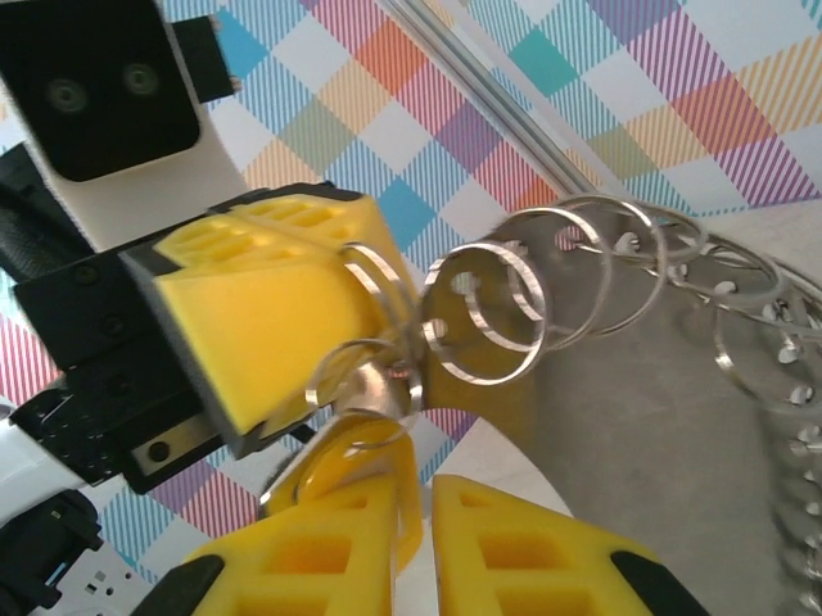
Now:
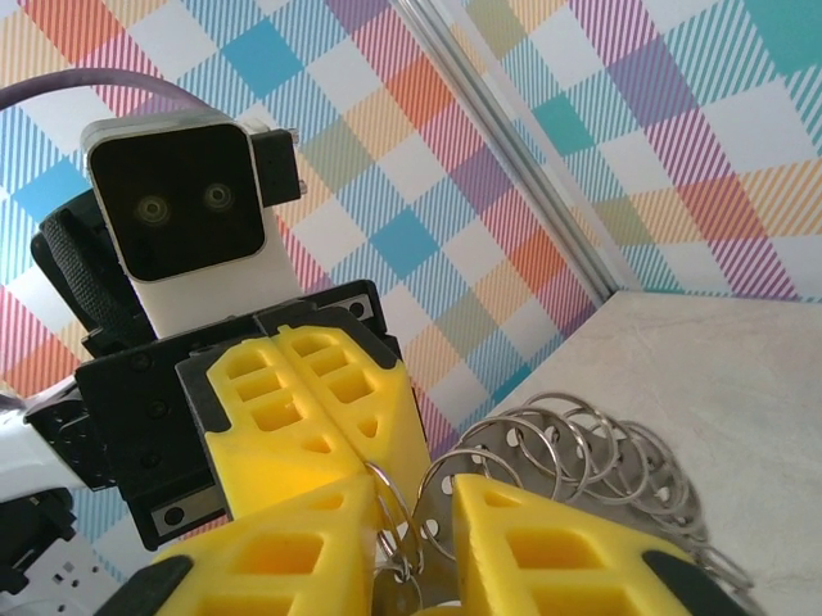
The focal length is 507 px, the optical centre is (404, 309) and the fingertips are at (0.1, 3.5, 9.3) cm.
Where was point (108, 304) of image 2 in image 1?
[50, 263]
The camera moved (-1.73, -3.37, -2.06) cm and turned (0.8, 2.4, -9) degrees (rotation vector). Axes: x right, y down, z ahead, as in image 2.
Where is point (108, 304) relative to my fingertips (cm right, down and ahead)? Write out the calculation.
Same point in image 1: (50, 263)
Lens distortion: small
Without the rotation = (50, 263) rotated by (-0.8, -2.4, 9) degrees = (30, 211)
Disparity in y = 211 - 304 = -93 px
Pixels from centre = 211 - 309 = -98 px
Depth = (focal length * move down - pixels from centre * move ahead) / disparity = (507 * (-3.37) - (-98) * (-2.06)) / (-93) = (-1708.59 - 201.88) / (-93) = -1910.47 / (-93) = 20.5 cm
Right of the camera = (x - centre x) * depth / focal length = (108 - 404) * 20.5 / 507 = -12.0 cm
Down from the camera = (y - centre y) * depth / focal length = (304 - 309) * 20.5 / 507 = -0.2 cm
Offset = (right, down, depth) - fingertips = (-12.0, -0.2, 20.5) - (0.1, 3.5, 9.3) = (-12.1, -3.7, 11.2) cm
Between the fingers? no
